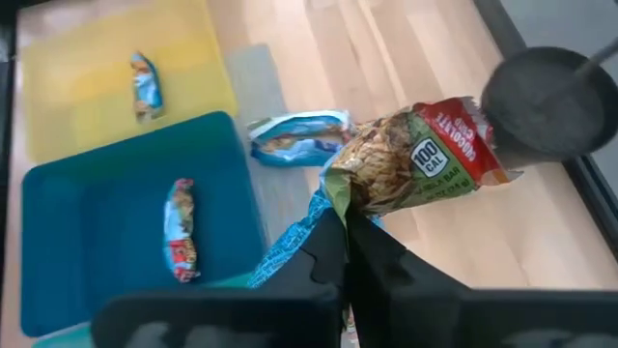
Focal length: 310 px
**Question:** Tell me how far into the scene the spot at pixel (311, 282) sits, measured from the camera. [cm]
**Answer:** Approximately 5.9cm

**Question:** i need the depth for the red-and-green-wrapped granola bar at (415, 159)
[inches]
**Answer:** Approximately 3.8in

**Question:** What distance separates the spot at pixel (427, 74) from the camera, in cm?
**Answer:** Approximately 42.5cm

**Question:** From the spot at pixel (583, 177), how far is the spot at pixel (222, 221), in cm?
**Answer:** Approximately 42.7cm

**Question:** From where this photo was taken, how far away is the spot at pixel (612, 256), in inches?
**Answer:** Approximately 13.2in

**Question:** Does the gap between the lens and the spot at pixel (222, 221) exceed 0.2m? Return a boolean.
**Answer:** True

